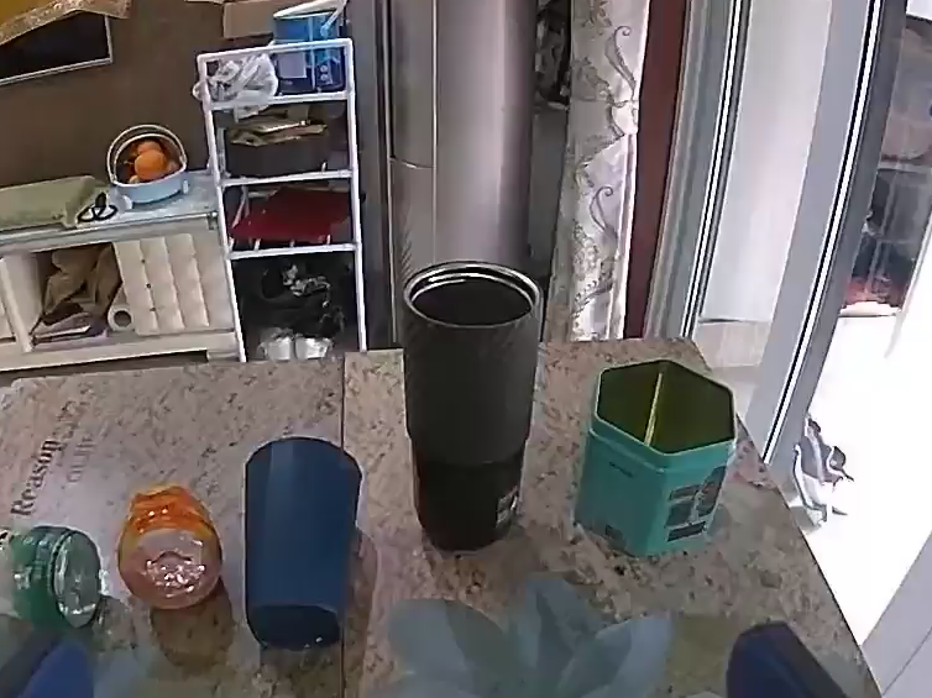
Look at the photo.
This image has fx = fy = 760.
Tell me if the tall black tumbler is wider than 5 in.
a: Yes
b: No
b

how wide the blue cup is?
a: 2.5 in
b: 3.8 in
a

What's your best estimate of how long the blue cup is?
a: 5.0 in
b: 2.3 in
a

How far is the teal tin at (664,421) to the tall black tumbler at (451,421)?
a: 7.6 in
b: 14.6 in
c: 28.2 in
d: 3.9 in
a

Please tell me how long the tall black tumbler is.
a: 7.0 in
b: 13.0 in
a

How far away does the tall black tumbler sit from the point where this was shot?
a: 25.9 in
b: 10.2 in
c: 41.4 in
d: 16.3 in
d

